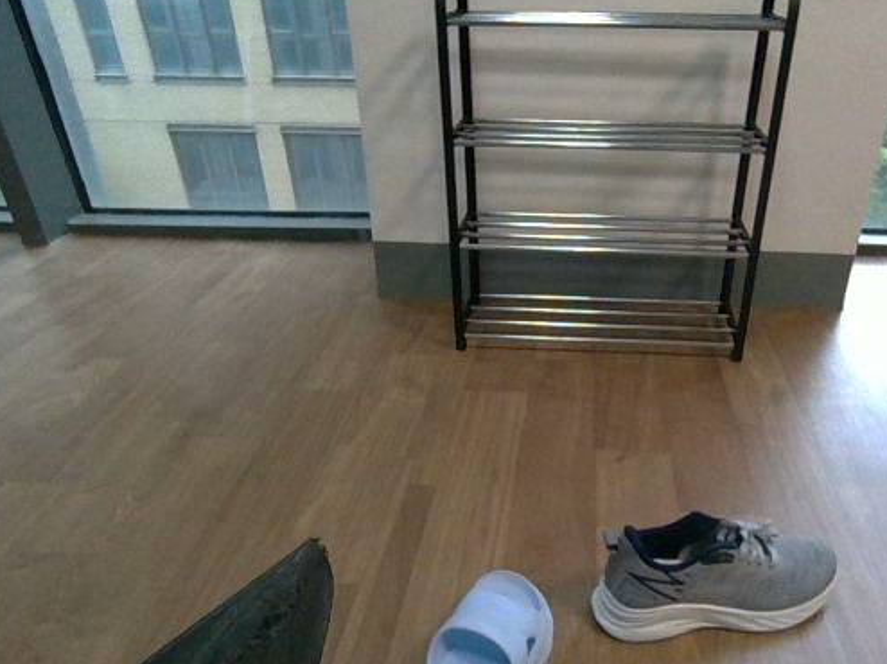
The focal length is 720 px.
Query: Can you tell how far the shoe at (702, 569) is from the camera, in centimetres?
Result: 70.7
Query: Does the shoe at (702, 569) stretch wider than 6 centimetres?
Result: yes
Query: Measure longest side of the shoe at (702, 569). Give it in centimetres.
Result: 25.7
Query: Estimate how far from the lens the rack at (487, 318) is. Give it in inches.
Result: 55.4
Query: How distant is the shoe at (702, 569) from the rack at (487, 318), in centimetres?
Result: 82.9
